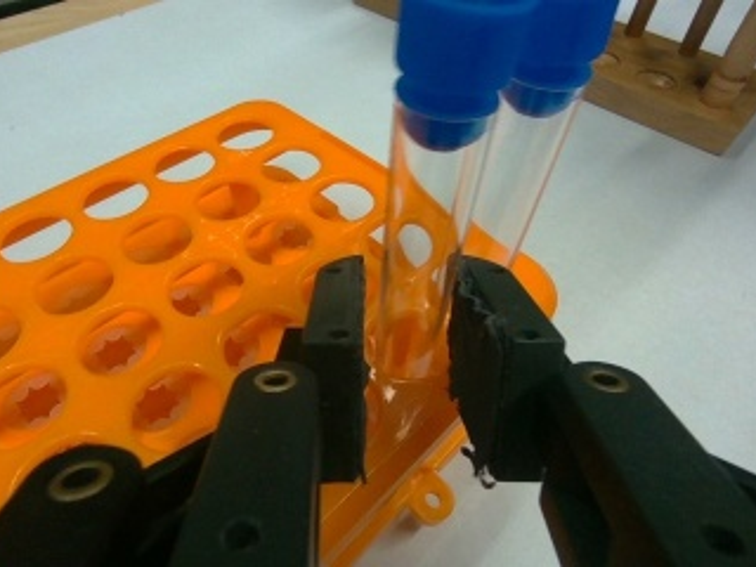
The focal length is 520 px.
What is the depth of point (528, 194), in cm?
8.4
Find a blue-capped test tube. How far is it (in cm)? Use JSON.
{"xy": [568, 29], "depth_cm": 6.4}
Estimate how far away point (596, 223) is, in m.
0.211
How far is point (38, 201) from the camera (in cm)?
14.1
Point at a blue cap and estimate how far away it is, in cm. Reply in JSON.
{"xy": [459, 36], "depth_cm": 5.1}
